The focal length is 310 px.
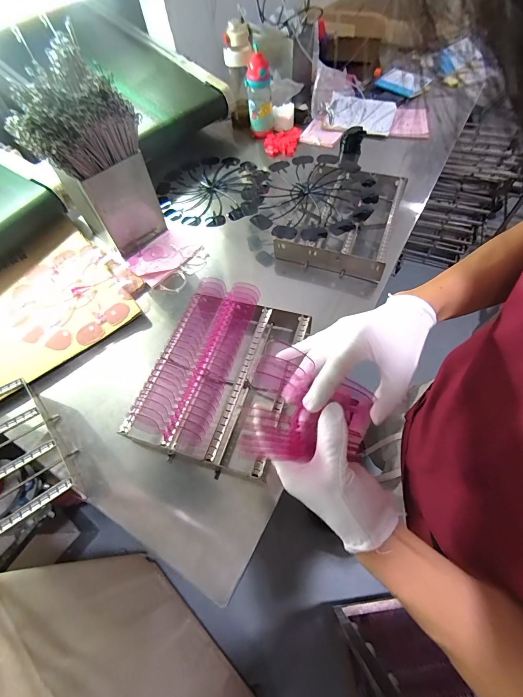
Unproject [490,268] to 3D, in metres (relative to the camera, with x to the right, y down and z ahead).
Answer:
(0.261, -0.091, 0.352)

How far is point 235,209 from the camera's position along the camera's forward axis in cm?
86.8

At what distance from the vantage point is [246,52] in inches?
37.16

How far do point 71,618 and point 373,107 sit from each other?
1552 millimetres

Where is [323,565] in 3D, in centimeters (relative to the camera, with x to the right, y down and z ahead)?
(22.8, 80.2, 113.9)

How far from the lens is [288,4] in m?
0.977

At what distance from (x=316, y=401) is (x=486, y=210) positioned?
179.1 centimetres

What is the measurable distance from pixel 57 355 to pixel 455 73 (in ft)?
5.701

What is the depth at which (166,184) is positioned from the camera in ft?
3.143

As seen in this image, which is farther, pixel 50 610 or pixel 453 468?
pixel 50 610

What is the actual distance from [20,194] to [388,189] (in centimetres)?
93.2

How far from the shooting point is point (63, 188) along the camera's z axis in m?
0.773

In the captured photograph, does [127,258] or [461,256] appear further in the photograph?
[461,256]

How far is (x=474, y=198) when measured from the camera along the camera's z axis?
150.9 centimetres

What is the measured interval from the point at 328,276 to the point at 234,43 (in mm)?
809

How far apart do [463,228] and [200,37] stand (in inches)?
58.21

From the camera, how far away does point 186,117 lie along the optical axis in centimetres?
93.7

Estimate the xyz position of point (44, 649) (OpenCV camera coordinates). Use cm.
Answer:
(-33.2, 46.2, 47.2)

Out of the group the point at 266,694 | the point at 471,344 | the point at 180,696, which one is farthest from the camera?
the point at 266,694

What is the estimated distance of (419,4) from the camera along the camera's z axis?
117.0cm

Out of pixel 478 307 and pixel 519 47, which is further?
pixel 519 47

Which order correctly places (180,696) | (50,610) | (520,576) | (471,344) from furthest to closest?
1. (180,696)
2. (50,610)
3. (471,344)
4. (520,576)

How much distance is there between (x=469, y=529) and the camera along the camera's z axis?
319mm
